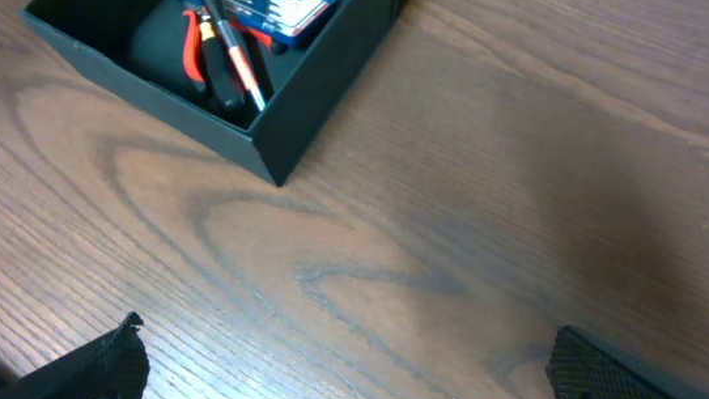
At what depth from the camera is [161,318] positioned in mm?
286

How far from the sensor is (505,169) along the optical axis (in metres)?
0.319

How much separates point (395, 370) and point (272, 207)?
0.465 ft

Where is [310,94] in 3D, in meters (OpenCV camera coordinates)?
(-0.030, -0.071, 0.290)

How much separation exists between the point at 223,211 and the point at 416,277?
148mm

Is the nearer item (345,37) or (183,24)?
(345,37)

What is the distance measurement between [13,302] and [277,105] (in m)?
0.238

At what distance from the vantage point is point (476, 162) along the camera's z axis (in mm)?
321

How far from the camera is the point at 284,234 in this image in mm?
304

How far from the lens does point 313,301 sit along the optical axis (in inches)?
11.35

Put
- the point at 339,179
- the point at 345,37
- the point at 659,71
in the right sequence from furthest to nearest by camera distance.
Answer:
the point at 659,71 → the point at 339,179 → the point at 345,37

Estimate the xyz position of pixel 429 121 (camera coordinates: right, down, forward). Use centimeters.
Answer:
(5.8, -6.1, 33.4)

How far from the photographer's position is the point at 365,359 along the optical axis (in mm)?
275

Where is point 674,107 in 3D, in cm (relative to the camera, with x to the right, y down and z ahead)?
(24.8, -7.1, 33.4)

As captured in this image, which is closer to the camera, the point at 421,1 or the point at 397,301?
the point at 397,301

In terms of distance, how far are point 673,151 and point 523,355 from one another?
19.4 centimetres

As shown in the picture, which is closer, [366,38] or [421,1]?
[366,38]

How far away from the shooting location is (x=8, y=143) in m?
0.334

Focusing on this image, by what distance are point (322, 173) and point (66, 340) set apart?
0.697ft

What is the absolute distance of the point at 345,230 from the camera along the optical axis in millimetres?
305

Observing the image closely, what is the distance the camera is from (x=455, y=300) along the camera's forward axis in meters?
0.287

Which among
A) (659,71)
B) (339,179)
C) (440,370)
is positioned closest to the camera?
(440,370)

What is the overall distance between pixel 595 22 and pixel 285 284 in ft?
1.095
